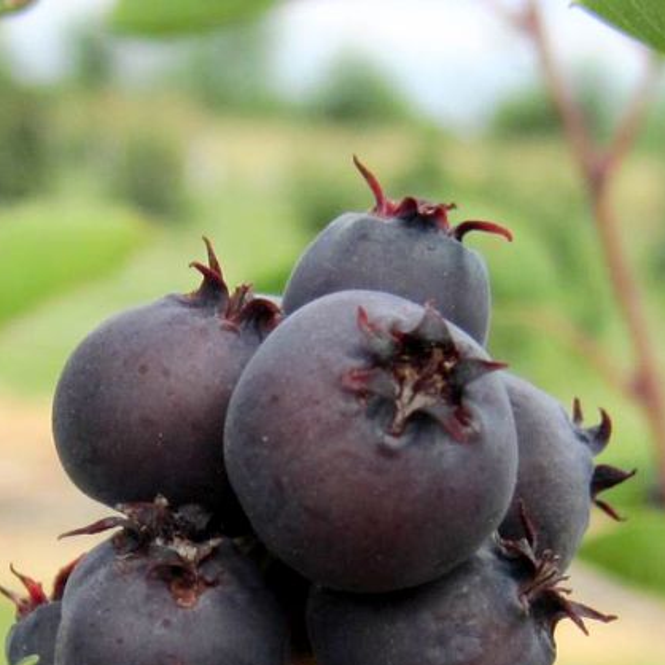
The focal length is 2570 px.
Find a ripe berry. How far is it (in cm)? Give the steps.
Location: (371, 444)
Edge pixels: (317, 301), (422, 581)
Apparent size = sqrt((422 - 317)**2 + (581 - 301)**2) = 299 px
Actual size ~ 1.2 cm
Distance from the camera = focal length * actual size / apparent size = 2570 * 1.2 / 299 = 10.3 cm
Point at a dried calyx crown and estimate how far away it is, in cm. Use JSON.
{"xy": [423, 210], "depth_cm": 11.5}
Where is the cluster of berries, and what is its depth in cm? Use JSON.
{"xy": [315, 511], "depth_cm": 10.5}
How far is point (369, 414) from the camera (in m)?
0.106
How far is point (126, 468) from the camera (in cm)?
11.2
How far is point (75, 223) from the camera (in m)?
0.234
